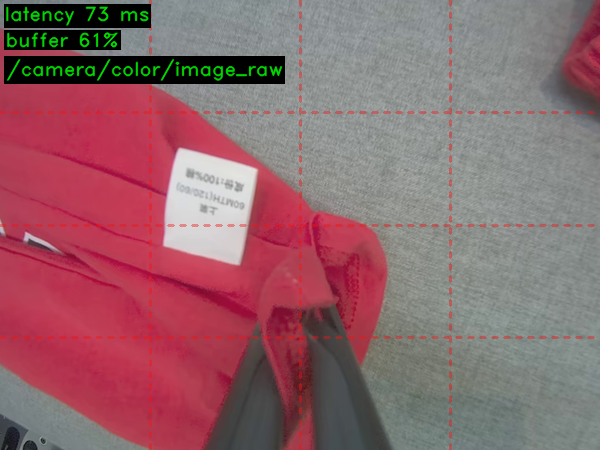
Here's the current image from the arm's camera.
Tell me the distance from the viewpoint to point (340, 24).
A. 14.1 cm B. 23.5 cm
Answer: A
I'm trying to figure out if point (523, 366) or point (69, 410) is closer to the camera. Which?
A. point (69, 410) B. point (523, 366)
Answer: B
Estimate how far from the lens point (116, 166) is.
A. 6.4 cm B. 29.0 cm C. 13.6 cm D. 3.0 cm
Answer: C
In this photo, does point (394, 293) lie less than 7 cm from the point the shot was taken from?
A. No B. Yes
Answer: A
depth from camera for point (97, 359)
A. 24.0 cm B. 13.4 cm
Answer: B
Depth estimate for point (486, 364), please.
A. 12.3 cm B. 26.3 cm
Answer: A
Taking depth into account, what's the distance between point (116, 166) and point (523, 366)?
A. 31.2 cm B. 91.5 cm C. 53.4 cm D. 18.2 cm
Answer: D
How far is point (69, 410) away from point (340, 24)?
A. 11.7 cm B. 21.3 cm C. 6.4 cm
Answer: B
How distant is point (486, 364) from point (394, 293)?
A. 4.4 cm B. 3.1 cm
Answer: A
